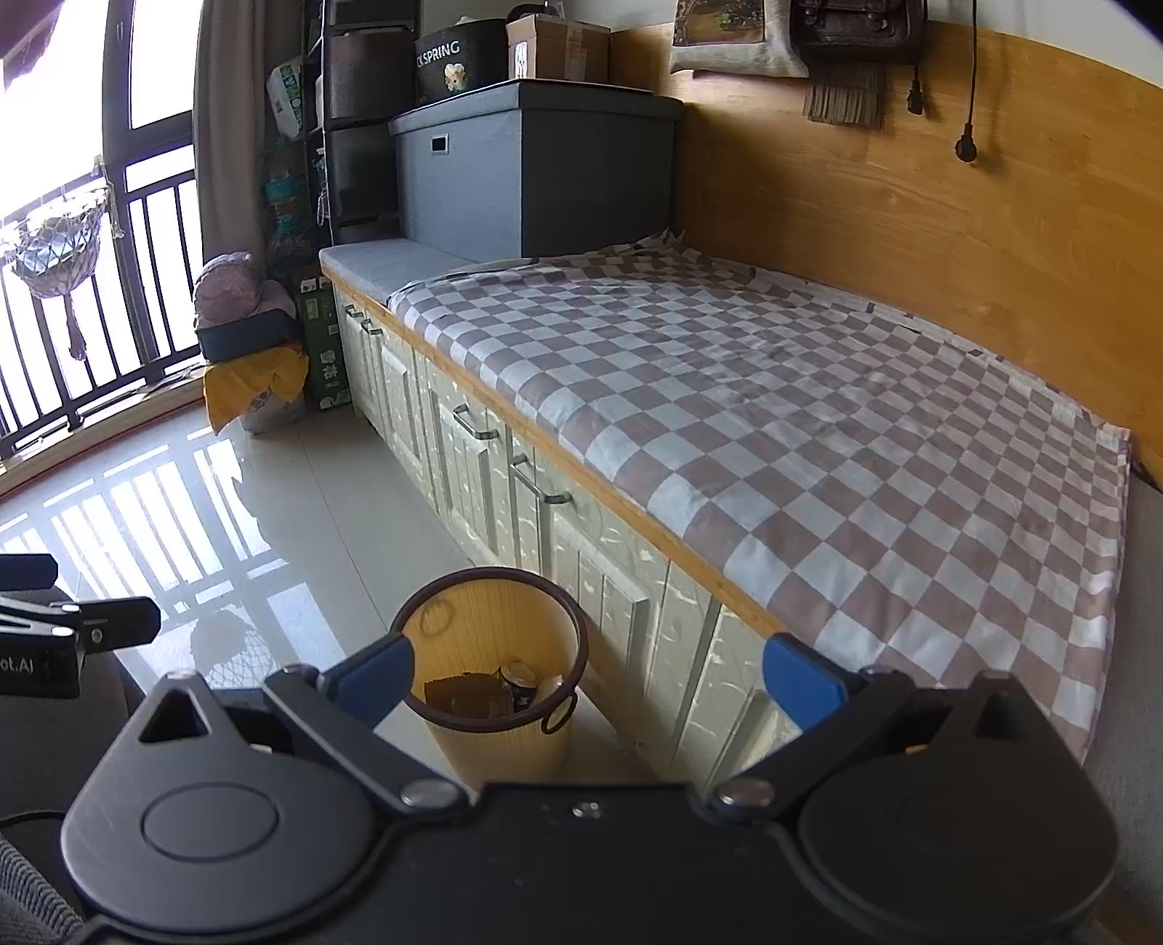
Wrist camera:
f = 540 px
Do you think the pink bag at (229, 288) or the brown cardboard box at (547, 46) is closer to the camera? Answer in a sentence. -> Comparing how far the pink bag at (229, 288) and the brown cardboard box at (547, 46) are from the camera, the nearer is the brown cardboard box.
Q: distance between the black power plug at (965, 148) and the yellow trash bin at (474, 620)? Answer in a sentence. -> The estimated distance from the yellow trash bin at (474, 620) to the black power plug at (965, 148) is 980 mm.
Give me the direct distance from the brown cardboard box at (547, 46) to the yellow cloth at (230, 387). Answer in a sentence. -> The segment joining the brown cardboard box at (547, 46) and the yellow cloth at (230, 387) has a length of 1255 mm.
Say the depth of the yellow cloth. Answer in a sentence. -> The distance between the camera and the yellow cloth comes out to 1317 mm.
